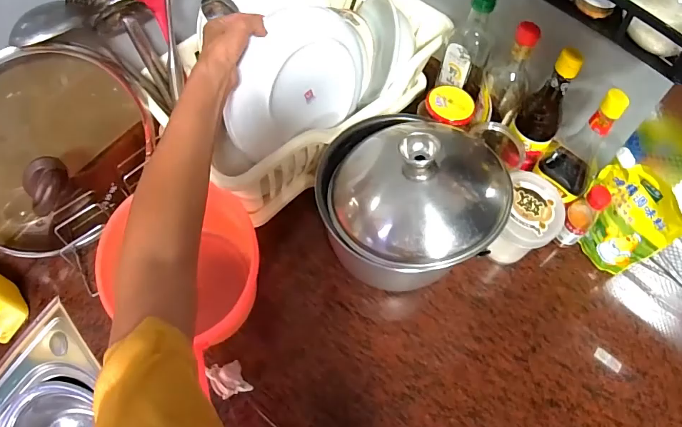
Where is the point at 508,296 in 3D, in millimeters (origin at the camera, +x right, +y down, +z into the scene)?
(236, 122, 591)

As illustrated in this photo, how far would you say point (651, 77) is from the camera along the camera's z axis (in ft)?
1.39

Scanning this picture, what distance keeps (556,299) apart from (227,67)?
0.54 m

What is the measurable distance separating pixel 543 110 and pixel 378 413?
0.46 metres

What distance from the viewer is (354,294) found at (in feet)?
1.95

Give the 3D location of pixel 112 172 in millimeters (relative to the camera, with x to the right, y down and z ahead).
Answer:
(-329, -52, 565)

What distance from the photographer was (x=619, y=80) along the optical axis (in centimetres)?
47.0

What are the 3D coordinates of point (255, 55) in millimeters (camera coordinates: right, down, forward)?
(-103, -178, 479)

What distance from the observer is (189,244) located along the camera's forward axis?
32.3cm

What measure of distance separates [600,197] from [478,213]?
8.00 inches

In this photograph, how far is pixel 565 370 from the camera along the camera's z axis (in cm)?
53.4

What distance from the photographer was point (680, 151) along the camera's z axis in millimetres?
501

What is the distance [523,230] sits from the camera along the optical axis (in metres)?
0.52

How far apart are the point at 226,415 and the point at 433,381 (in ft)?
0.89

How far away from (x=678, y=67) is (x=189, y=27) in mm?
616

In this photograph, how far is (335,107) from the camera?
0.59 m

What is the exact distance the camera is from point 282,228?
0.64 meters

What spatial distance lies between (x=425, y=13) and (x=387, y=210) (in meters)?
0.36
